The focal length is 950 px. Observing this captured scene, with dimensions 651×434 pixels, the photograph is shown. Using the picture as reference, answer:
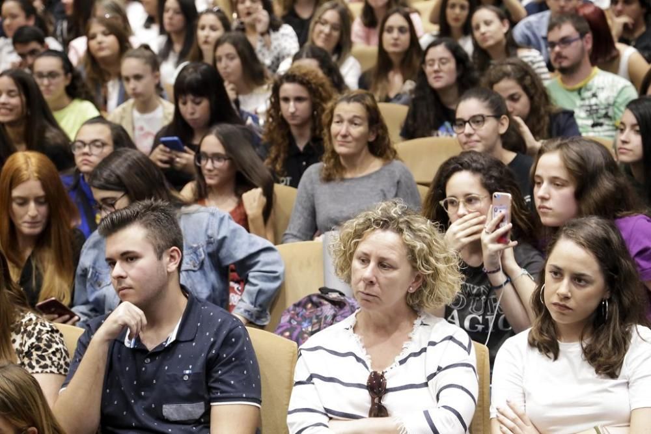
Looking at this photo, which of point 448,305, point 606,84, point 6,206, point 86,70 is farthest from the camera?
point 86,70

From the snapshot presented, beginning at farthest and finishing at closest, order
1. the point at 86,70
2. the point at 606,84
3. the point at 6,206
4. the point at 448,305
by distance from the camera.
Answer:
the point at 86,70 > the point at 606,84 > the point at 6,206 > the point at 448,305

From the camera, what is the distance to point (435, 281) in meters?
2.51

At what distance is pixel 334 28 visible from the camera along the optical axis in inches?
234

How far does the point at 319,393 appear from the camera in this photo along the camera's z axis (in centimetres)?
246

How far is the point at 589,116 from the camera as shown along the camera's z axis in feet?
15.9

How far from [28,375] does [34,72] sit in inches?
143

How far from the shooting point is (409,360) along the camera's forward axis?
8.03ft

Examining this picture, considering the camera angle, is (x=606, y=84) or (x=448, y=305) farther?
(x=606, y=84)

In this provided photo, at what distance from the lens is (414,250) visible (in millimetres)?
2486

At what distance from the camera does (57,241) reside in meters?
3.61

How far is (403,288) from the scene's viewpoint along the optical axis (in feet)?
8.17

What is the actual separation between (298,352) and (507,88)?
2229mm

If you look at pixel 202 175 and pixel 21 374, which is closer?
pixel 21 374

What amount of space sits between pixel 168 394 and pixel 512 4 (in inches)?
171

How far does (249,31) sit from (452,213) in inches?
137

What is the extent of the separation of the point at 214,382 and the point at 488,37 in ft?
11.0

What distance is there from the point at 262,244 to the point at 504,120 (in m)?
1.32

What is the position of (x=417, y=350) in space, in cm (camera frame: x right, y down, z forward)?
(24, 35, 246)

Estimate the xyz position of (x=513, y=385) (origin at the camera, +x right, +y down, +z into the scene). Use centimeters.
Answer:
(49, 44, 248)

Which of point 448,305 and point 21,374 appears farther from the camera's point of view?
point 448,305

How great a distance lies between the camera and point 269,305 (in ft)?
10.9

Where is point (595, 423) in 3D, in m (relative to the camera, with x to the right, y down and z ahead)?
(0.68, 0.52, 2.37)
